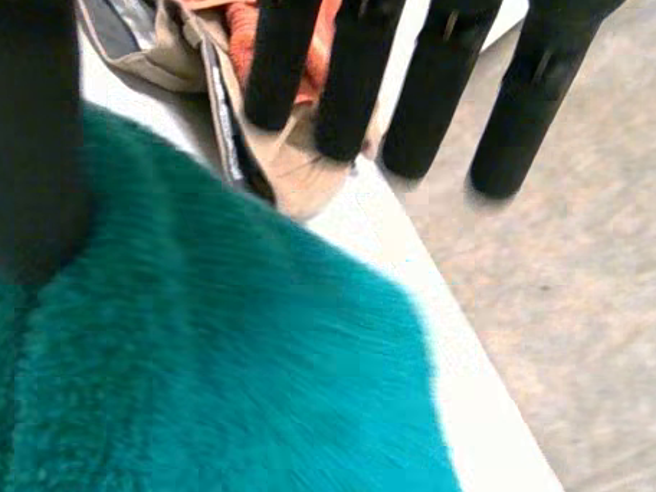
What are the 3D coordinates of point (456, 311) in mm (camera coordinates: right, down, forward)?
(159, 82, 717)

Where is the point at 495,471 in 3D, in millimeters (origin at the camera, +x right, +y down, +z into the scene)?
(145, 196, 498)

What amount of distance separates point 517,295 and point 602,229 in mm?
119

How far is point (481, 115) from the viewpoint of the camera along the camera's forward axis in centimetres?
82.7

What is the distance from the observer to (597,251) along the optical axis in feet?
2.17

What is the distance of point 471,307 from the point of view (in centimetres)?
72.7

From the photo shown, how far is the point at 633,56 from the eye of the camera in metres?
0.72

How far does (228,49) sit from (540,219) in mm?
468

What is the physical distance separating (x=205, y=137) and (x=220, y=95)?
40mm

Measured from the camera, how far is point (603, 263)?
0.65m

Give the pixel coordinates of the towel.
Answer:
(205,462)

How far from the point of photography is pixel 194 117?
390 millimetres

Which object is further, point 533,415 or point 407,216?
point 407,216

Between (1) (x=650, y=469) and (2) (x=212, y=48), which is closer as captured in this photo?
(2) (x=212, y=48)

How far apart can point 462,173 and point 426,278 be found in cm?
18.6

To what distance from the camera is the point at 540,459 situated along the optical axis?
59.7cm

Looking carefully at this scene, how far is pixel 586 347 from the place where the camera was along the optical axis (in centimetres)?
63.0
